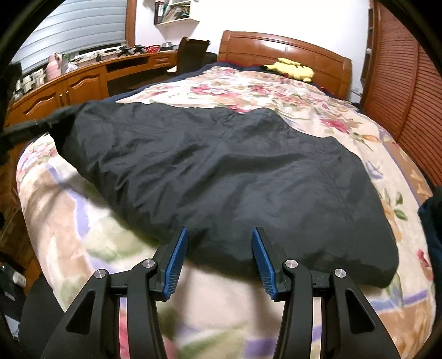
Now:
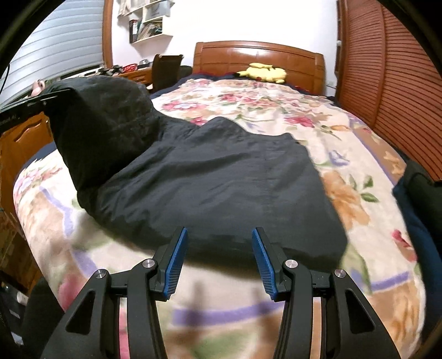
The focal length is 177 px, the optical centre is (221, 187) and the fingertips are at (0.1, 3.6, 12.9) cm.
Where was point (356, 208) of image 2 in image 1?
[392, 224]
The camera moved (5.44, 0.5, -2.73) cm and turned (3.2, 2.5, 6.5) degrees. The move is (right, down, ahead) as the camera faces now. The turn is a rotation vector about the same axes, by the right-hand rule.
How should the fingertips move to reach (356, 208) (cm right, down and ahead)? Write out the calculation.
Match in image 1: (392, 224)
Lens distortion: too large to triangulate
Estimated depth ≈ 18.8 cm
Right of the camera ≈ 18.5 cm
Down from the camera ≈ 2.8 cm
Offset = (right, down, depth) - fingertips = (18.5, 2.8, 18.8) - (0.1, 3.6, 12.9) = (18.4, -0.8, 5.9) cm
Between the fingers? no
